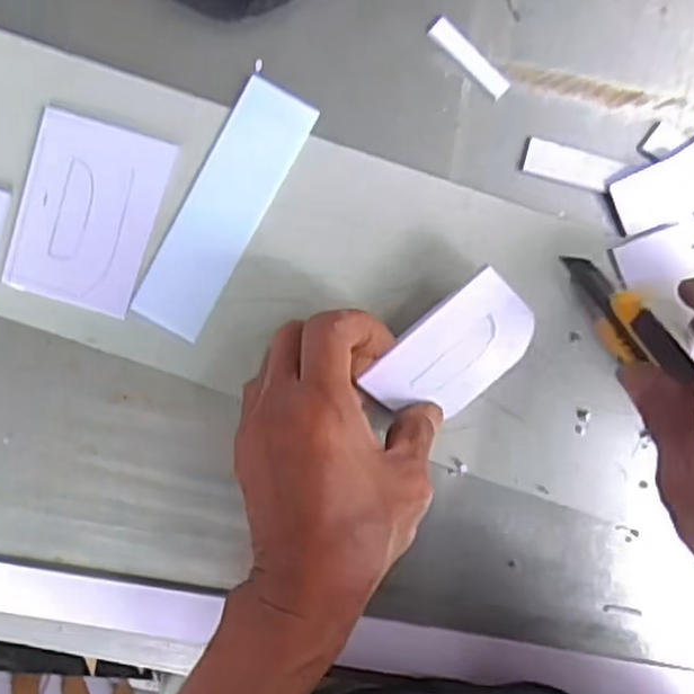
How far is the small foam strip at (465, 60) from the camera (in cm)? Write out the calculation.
Endpoints: (431, 21), (504, 94)
Physical size ≈ 5.1 cm
Size in pixels = sqrt((504 - 431)^2 + (94 - 21)^2) = 103 px
Focal length ≈ 770 px
Depth = focal length * physical size / size in pixels = 770 * 5.1 / 103 = 38.1 cm
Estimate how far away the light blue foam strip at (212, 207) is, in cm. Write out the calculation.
Endpoints: (287, 92), (158, 326)
Physical size ≈ 13.7 cm
Size in pixels = sqrt((287 - 158)^2 + (326 - 92)^2) = 267 px
Depth = focal length * physical size / size in pixels = 770 * 13.7 / 267 = 39.5 cm
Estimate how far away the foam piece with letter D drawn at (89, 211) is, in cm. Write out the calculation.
Endpoints: (112, 124), (57, 301)
Physical size ≈ 9.6 cm
Size in pixels = sqrt((112 - 57)^2 + (301 - 124)^2) = 185 px
Depth = focal length * physical size / size in pixels = 770 * 9.6 / 185 = 40.0 cm
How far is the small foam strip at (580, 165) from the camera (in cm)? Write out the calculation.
Endpoints: (526, 141), (626, 169)
Physical size ≈ 5.2 cm
Size in pixels = sqrt((626 - 526)^2 + (169 - 141)^2) = 104 px
Depth = focal length * physical size / size in pixels = 770 * 5.2 / 104 = 38.5 cm
